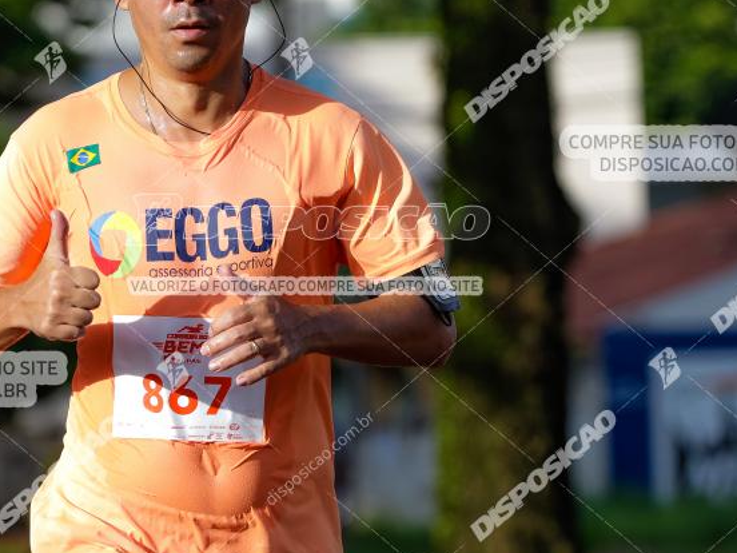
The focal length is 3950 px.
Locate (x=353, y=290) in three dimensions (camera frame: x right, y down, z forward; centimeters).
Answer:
(-3, 3, 789)

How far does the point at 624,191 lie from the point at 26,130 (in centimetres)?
5374

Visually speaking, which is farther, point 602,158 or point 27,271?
point 602,158

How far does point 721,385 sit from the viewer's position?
42.9 m

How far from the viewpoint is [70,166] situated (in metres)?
7.61

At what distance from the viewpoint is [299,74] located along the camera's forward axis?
1069 centimetres

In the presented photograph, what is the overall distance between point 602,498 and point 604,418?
33.0 metres

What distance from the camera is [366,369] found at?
51.6m

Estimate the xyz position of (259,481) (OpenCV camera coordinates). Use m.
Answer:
(-0.21, 0.39, 7.48)

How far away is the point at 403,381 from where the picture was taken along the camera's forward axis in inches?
2044

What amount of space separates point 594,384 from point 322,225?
1623 inches

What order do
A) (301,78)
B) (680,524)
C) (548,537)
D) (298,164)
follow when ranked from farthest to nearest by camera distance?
(680,524), (548,537), (301,78), (298,164)

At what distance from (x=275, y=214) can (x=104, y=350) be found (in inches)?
16.4

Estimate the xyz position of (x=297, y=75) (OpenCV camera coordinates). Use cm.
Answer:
(-19, -54, 1068)

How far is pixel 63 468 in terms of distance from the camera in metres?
7.60

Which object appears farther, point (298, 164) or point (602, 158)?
point (602, 158)

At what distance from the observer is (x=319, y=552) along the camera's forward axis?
7632mm

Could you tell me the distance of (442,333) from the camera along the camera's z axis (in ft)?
25.2

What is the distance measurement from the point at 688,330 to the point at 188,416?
130ft

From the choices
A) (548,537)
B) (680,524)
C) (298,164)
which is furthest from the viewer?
(680,524)

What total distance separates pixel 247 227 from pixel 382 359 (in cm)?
36

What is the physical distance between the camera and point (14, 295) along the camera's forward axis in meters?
7.28

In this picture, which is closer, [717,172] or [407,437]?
[717,172]
